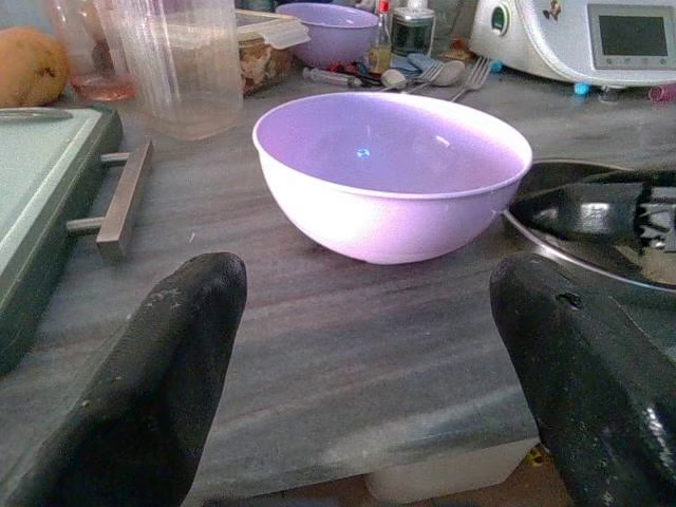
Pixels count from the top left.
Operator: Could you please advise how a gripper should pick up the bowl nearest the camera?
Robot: Grip the rim gently and keep it level
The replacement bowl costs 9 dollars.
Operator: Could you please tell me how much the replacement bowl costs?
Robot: The replacement bowl costs 9 dollars.
Operator: the depth at the spot at x=230, y=322?
Robot: Around 9.1 centimetres
Operator: How far from the camera would you say the lilac bowl at x=392, y=169 is?
Robot: Around 27.4 centimetres
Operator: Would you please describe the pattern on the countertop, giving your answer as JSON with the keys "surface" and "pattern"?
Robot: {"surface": "countertop", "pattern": "streaky grey veining"}
Operator: what is distance of the spot at x=33, y=138 to the camera
Robot: Around 29.8 centimetres
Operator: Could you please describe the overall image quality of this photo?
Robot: Slightly grainy, with muted colours
